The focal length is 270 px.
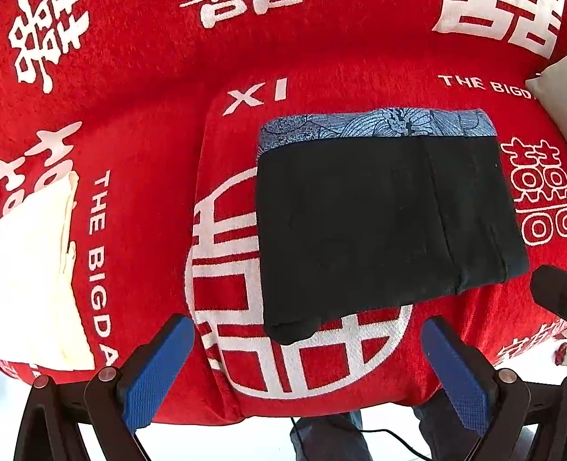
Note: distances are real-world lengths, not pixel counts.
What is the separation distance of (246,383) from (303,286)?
0.171 metres

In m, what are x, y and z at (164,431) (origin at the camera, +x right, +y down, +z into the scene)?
(-0.452, 0.718, 0.730)

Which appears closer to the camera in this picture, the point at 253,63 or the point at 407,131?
the point at 407,131

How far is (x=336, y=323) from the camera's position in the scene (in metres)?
0.278

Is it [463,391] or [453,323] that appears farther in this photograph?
[453,323]

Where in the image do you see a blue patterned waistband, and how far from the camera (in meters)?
(375,123), 0.246 meters

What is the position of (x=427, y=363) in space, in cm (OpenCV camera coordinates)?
(16.7, 15.7, 26.4)

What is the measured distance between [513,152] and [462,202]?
0.680 ft

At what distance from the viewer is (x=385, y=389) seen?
10.82 inches

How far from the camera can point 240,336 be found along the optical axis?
0.300 meters

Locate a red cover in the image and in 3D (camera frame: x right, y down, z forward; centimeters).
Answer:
[348,49], at (9.5, -28.3, 35.3)

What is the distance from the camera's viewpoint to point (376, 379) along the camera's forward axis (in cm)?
27.2

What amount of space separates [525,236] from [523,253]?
0.328 ft

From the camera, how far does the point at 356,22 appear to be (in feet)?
0.992

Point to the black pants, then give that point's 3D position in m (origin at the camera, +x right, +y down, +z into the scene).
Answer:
(383,227), at (0.088, -0.003, 0.229)

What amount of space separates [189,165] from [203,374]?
0.290 m

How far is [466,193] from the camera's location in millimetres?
226

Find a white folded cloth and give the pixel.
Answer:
(24, 280)

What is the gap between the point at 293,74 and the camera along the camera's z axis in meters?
0.383

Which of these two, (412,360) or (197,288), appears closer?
(412,360)

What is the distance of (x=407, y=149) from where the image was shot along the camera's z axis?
9.55 inches
